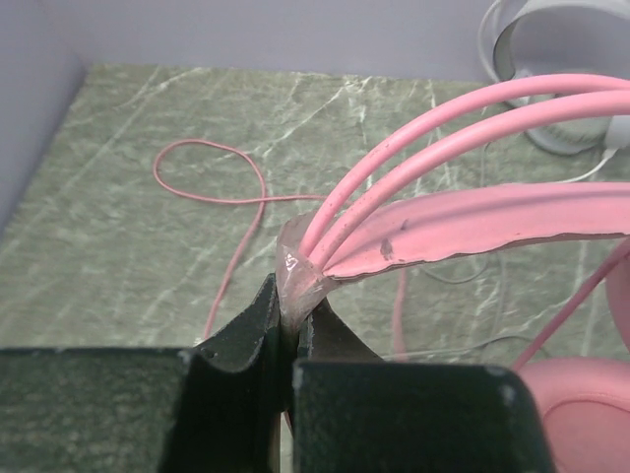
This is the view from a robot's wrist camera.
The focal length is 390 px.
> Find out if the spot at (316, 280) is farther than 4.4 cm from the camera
yes
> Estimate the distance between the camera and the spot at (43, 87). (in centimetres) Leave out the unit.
55.5
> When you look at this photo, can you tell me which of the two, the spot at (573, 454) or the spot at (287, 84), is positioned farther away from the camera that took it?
spot at (287, 84)
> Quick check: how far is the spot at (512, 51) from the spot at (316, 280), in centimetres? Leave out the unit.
51.6
